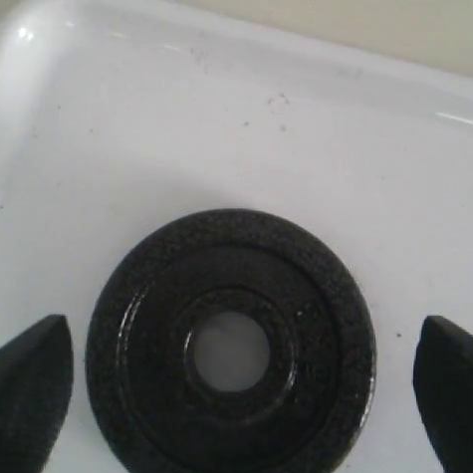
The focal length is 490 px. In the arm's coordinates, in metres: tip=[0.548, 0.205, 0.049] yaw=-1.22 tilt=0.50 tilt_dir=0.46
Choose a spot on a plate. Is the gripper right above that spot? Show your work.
Plate: at (327, 329)
Spot straight below the gripper: (253, 334)
Offset right in the image ≈ 0.022 m
Offset up in the image ≈ 0.003 m
Image right, in the arm's axes = (cos(yaw), sin(yaw)) = (cos(-1.22), sin(-1.22)) = (0.344, -0.939)
Image up, in the arm's axes = (-sin(yaw), cos(yaw)) = (0.939, 0.344)
Move = offset right × image right + offset up × image up = 0.022 × (0.344, -0.939) + 0.003 × (0.939, 0.344) = (0.010, -0.020) m
New position = tip + move = (0.548, 0.205) + (0.010, -0.020) = (0.558, 0.185) m
Distance to move = √(0.010² + (-0.020)²) = 0.022 m
Lined up (within 0.02 m)? 0.022 ≥ 0.02, so no
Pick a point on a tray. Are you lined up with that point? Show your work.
Tray: at (233, 130)
Spot straight below the gripper: (253, 334)
Offset right in the image ≈ -0.009 m
Offset up in the image ≈ 0.071 m
Image right, in the arm's axes = (cos(yaw), sin(yaw)) = (cos(-1.22), sin(-1.22)) = (0.344, -0.939)
Image up, in the arm's axes = (-sin(yaw), cos(yaw)) = (0.939, 0.344)
Move = offset right × image right + offset up × image up = -0.009 × (0.344, -0.939) + 0.071 × (0.939, 0.344) = (0.064, 0.033) m
New position = tip + move = (0.548, 0.205) + (0.064, 0.033) = (0.612, 0.238) m
Distance to move = √(0.064² + 0.033²) = 0.072 m
Lined up (within 0.02 m)? 0.072 ≥ 0.02, so no
